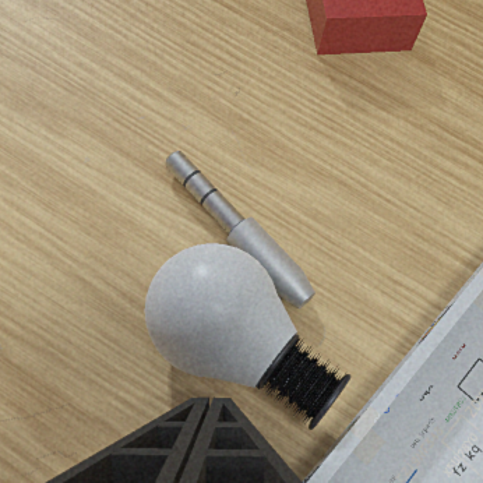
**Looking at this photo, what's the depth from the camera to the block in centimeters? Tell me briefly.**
22.1 centimetres from the camera.

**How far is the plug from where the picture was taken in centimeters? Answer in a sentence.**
The camera is 19.5 centimetres from the plug.

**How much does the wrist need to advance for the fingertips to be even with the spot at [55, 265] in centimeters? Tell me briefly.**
About 3.2 centimetres, forward only.

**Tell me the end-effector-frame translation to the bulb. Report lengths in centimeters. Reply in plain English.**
Looks like 0.6 centimetres to the right, 2.5 centimetres up and 0.1 centimetres back.

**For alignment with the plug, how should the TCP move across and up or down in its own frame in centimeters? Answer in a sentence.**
Correction is 0.6 centimetres to the right and 4.3 centimetres up.

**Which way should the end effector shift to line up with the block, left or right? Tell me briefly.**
Right for the block.

